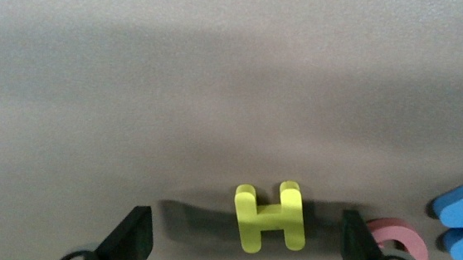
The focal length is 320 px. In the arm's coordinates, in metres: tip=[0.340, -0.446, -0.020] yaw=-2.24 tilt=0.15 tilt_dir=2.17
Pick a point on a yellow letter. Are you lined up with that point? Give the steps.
Yellow letter: pixel (284, 216)
Spot straight below the gripper: (247, 225)
Gap right in the image ~ 0.019 m
Gap up in the image ~ 0.016 m
Image right, in the arm's axes = (cos(yaw), sin(yaw)) = (cos(-2.24), sin(-2.24)) = (-0.620, -0.784)
Image up, in the arm's axes = (-sin(yaw), cos(yaw)) = (0.784, -0.620)
Move = gap right * image right + gap up * image up = 0.019 * (-0.620, -0.784) + 0.016 * (0.784, -0.620) = (0.001, -0.025) m
New position = tip + move = (0.340, -0.446) + (0.001, -0.025) = (0.341, -0.471) m
Length of the move = sqrt(0.001**2 + (-0.025)**2) = 0.025 m
Lined up (within 0.02 m)? 0.025 >= 0.02, so no
